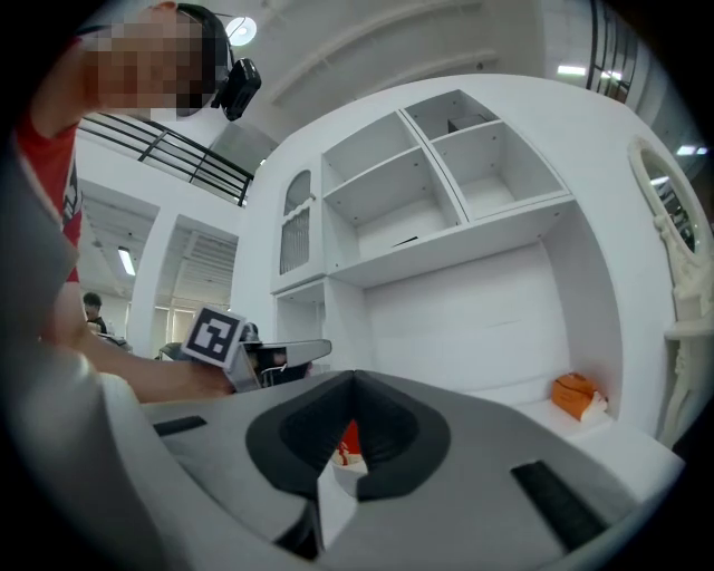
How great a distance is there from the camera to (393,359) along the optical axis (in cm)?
57.2

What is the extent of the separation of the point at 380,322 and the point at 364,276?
0.679 feet

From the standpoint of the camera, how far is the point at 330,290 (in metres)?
0.496

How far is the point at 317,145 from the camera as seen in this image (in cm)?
120.4

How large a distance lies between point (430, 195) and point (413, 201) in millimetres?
71

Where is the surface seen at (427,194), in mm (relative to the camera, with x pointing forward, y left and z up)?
(598, -277, 357)

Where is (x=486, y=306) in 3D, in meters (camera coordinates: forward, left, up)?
(0.448, -0.401, -0.068)

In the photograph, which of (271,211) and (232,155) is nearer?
(271,211)

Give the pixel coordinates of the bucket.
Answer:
[348,441]

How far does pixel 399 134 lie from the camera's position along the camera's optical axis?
0.591 m

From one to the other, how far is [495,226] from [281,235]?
726 mm

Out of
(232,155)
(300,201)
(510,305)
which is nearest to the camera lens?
(510,305)

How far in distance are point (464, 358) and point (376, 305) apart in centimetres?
36.2

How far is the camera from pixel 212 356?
0.136 metres

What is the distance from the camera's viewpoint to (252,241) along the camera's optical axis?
1.441 m

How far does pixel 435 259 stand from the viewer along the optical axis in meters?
0.464

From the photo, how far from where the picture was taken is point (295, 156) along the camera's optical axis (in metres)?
1.393

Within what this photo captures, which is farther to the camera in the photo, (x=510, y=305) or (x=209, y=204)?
(x=209, y=204)
